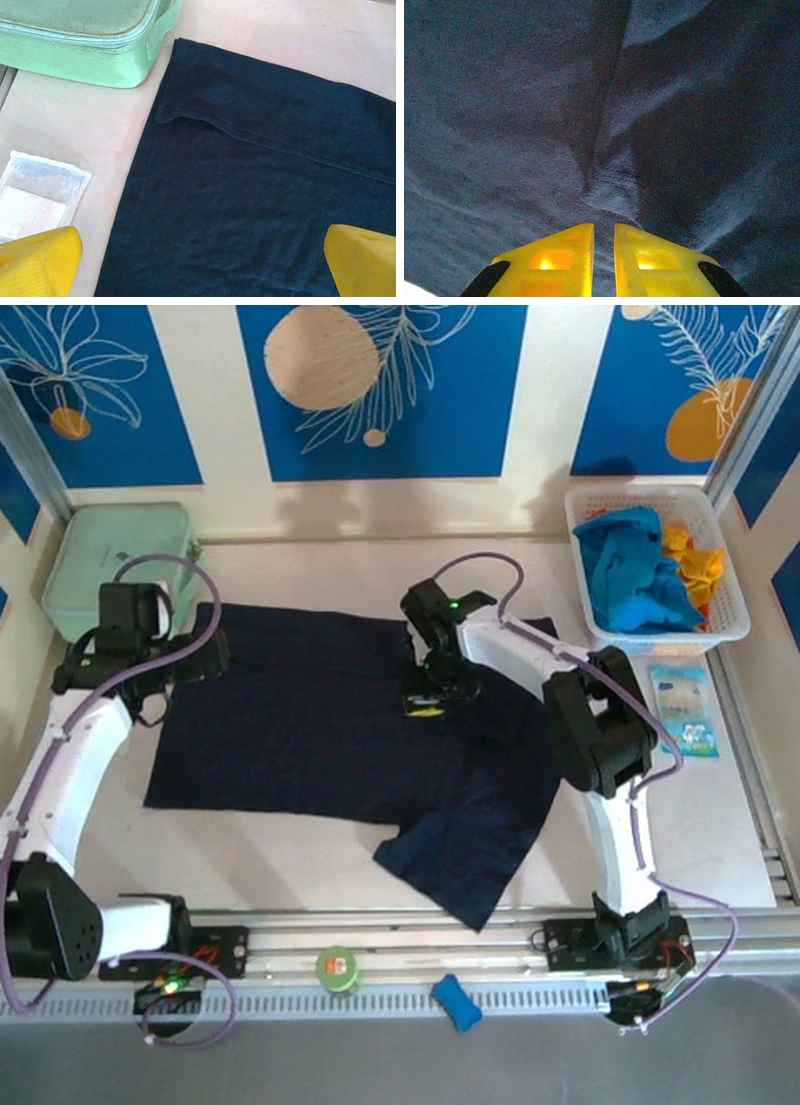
Q: how far away is the mint-green box near (81, 37) from the camera in this shot
A: 239 mm
B: 160 mm
A: A
Q: Shift needed to aim at the mint-green box near (81, 37), excluding any forward motion?
A: right by 120 mm and up by 67 mm
B: left by 120 mm and down by 67 mm
C: left by 120 mm and up by 67 mm
D: right by 120 mm and down by 67 mm
A: C
